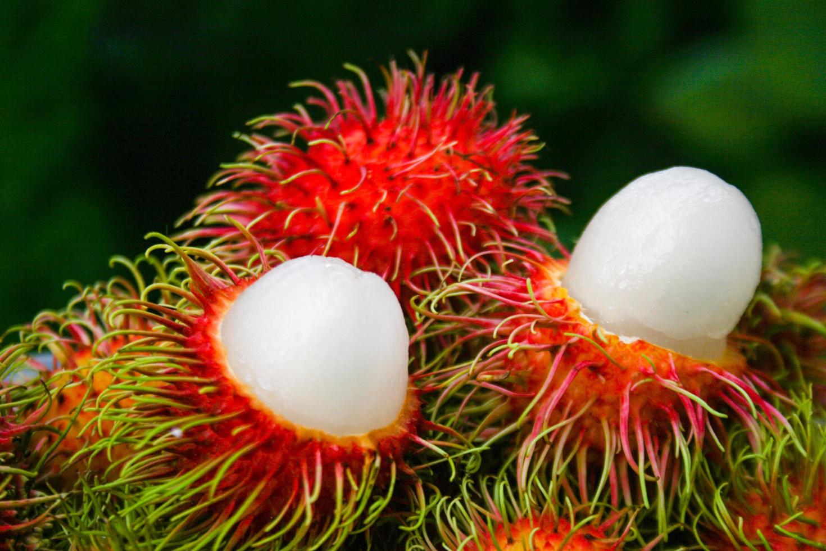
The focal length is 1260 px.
Estimate the camera's range to the rambutan husk @ x=383, y=179.
1: 10.7 cm 2: 19.8 cm
=> 2
how long the rambutan husk @ x=383, y=179 is?
1: 3.8 cm 2: 6.1 cm
=> 2
Looking at the picture, what's the actual width of the rambutan white flesh @ x=670, y=261?
1: 2.9 cm 2: 13.0 cm 3: 6.1 cm
=> 1
How far is the rambutan white flesh @ x=670, y=261 from me, looking through this camera?
1: 12.2 cm 2: 18.3 cm
=> 2
